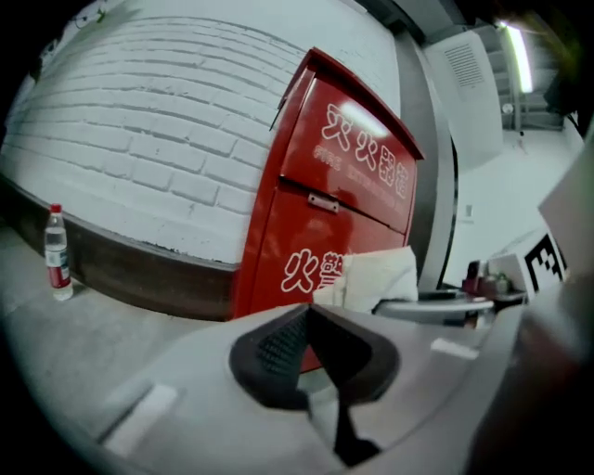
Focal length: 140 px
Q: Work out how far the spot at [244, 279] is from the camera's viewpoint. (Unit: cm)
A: 14.2 cm
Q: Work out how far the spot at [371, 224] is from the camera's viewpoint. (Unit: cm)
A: 22.0 cm
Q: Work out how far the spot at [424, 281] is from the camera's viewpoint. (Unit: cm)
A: 40.4 cm
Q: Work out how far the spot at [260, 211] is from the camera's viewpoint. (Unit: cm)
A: 14.2 cm
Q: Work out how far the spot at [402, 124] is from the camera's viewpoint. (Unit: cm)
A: 21.3 cm
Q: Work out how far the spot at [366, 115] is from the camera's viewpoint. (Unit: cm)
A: 18.5 cm
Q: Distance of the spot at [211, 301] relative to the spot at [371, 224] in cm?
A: 38.7 cm
